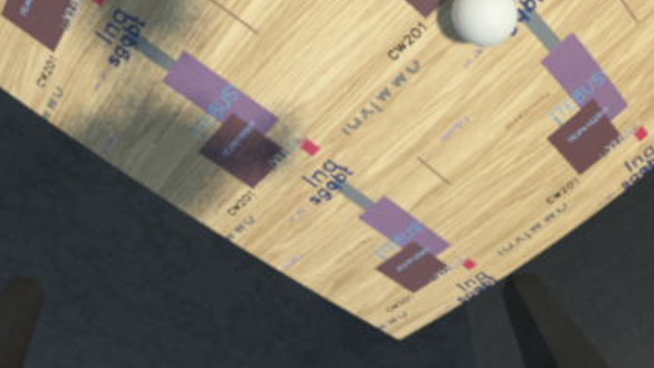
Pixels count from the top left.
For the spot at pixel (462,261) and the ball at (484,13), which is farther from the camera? The spot at pixel (462,261), by depth.
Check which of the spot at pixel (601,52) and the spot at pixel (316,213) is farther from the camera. The spot at pixel (316,213) is further away.
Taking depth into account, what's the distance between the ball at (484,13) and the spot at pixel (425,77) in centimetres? roughly 8 centimeters
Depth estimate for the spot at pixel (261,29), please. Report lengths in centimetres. I'd say 32 centimeters.
